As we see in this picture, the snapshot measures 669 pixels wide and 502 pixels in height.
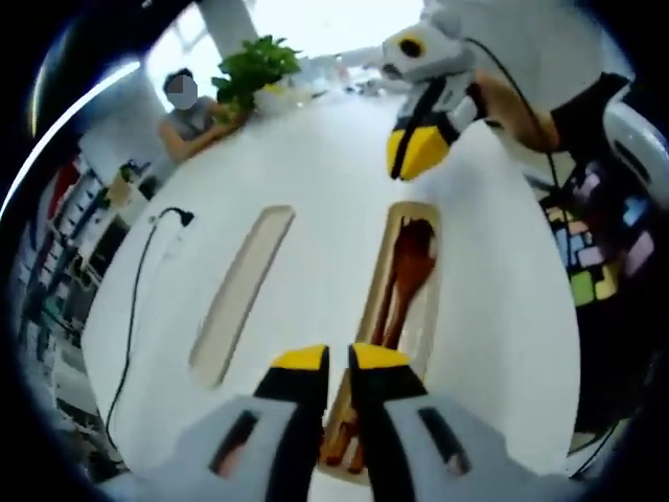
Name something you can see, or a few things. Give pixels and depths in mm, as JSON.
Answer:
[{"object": "brown utensils", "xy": [402, 277], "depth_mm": 182}, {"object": "wooden case", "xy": [395, 314], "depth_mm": 165}, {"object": "lid", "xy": [243, 293], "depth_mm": 222}]

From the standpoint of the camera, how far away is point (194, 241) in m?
0.324

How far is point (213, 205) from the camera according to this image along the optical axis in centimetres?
38.1

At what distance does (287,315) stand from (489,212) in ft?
0.769

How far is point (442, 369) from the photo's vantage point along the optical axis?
0.129 metres

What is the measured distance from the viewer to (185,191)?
51.8 centimetres

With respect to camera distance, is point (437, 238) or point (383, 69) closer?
point (437, 238)

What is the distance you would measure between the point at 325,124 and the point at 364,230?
0.380 meters

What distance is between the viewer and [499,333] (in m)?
0.128

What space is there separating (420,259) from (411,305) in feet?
0.146

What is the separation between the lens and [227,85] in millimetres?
628

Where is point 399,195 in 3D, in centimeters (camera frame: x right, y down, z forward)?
(7.0, -6.4, 24.9)

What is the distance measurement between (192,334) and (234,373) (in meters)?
0.088

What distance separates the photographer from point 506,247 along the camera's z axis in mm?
168

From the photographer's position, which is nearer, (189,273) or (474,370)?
(474,370)

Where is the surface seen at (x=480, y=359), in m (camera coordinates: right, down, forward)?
(0.103, 0.082, 0.123)

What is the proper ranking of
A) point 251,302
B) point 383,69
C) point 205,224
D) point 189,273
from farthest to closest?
point 383,69, point 205,224, point 189,273, point 251,302

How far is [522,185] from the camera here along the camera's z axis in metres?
0.205
